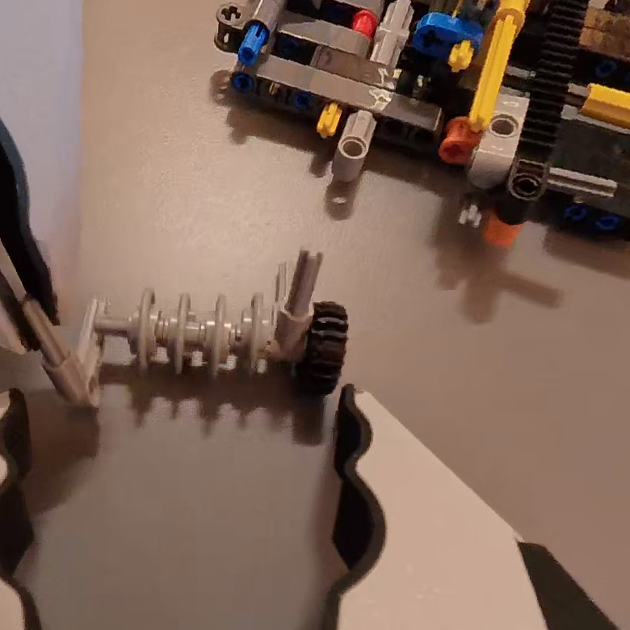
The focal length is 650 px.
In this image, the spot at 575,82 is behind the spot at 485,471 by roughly 57 mm.
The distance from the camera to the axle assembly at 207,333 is 146 mm.
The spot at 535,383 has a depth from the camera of 171 mm.
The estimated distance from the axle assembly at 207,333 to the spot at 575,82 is 132 mm.
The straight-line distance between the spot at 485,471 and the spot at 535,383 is 26 mm.
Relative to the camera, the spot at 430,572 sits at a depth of 84 mm.
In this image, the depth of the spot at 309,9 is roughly 193 mm.
